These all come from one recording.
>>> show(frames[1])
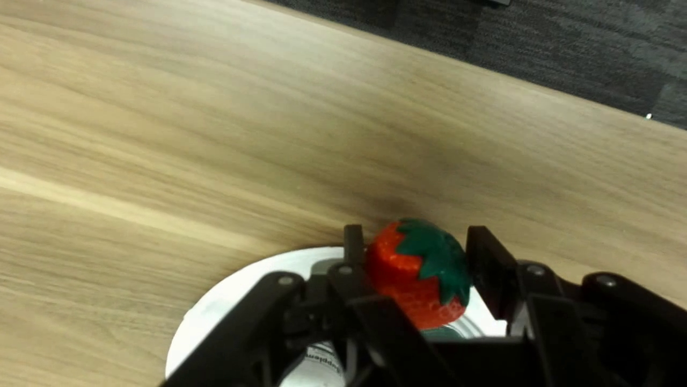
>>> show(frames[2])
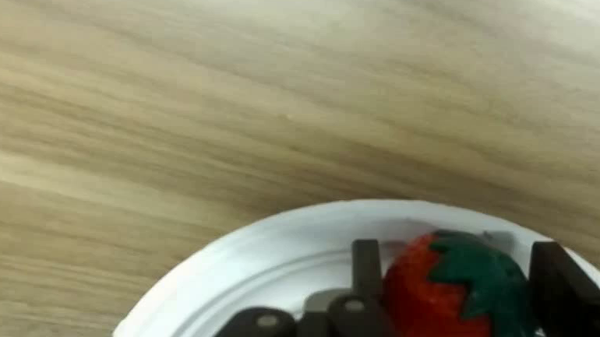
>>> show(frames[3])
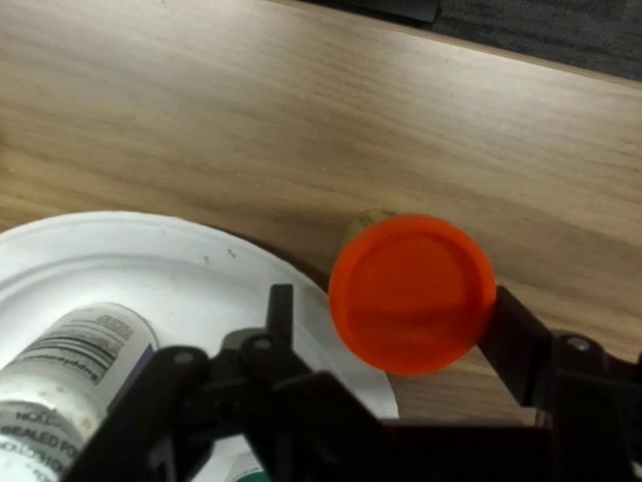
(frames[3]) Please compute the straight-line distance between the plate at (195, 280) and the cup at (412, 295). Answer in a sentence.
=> The 3D distance between the plate at (195, 280) and the cup at (412, 295) comes to 82 mm.
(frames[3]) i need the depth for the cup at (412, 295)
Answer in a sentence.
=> The camera is separated from the cup at (412, 295) by 156 mm.
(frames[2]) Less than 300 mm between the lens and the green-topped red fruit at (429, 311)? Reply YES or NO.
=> YES
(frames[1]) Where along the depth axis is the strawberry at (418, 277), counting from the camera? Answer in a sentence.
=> Looking through the camera, the strawberry at (418, 277) is about 145 mm away.
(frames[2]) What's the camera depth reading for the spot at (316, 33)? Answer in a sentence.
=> The camera is separated from the spot at (316, 33) by 190 mm.
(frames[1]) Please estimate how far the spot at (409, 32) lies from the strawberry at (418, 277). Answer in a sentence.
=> The distance of the spot at (409, 32) from the strawberry at (418, 277) is about 1187 mm.
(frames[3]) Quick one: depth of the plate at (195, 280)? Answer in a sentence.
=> Looking through the camera, the plate at (195, 280) is about 184 mm away.
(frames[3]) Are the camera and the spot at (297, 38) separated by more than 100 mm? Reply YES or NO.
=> YES
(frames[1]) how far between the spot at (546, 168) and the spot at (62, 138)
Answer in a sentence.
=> The straight-line distance between the spot at (546, 168) and the spot at (62, 138) is 253 mm.
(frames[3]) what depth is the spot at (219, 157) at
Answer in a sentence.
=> The distance between the lens and the spot at (219, 157) is 192 mm.
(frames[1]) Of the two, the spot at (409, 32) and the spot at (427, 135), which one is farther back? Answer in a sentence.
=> Looking at the spot at (409, 32) and the spot at (427, 135), the one further back is the spot at (409, 32).
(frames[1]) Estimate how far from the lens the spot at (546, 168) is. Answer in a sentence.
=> Relative to the camera, the spot at (546, 168) sits at a depth of 204 mm.
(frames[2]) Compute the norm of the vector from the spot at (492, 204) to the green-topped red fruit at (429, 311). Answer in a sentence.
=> Measured point to point, the spot at (492, 204) and the green-topped red fruit at (429, 311) are 68 mm apart.
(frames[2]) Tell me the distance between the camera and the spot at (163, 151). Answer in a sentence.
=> The spot at (163, 151) is at a depth of 204 mm.
